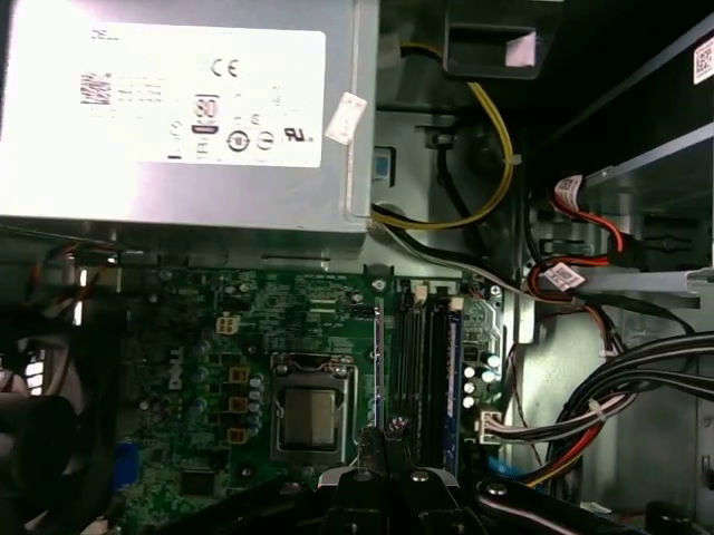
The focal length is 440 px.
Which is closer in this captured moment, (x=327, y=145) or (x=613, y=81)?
(x=327, y=145)

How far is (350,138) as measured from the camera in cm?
13.5

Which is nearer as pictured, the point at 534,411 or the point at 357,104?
the point at 357,104

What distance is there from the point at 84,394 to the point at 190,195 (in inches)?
5.26

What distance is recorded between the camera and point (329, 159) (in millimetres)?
134

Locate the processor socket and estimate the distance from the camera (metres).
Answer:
[311,417], 0.267 metres

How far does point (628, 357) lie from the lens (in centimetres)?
22.1

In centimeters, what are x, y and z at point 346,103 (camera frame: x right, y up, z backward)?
(-0.3, 5.2, -13.5)

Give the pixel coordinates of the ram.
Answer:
(379, 368)

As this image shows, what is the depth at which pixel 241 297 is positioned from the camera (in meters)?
0.275

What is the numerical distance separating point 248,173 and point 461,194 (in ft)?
0.613

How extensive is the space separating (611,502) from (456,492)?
25.4cm

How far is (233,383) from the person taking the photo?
272mm

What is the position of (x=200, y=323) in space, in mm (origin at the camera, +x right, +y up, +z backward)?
(-96, -31, -273)

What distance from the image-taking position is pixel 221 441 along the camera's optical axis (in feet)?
0.889

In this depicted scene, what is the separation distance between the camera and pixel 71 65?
0.438ft

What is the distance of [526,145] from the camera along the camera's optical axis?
0.285 metres

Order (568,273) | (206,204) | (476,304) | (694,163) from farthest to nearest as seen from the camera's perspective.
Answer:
(476,304)
(568,273)
(694,163)
(206,204)

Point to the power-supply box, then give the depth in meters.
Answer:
(177,113), 0.134 meters

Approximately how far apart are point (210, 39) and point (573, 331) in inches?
10.65
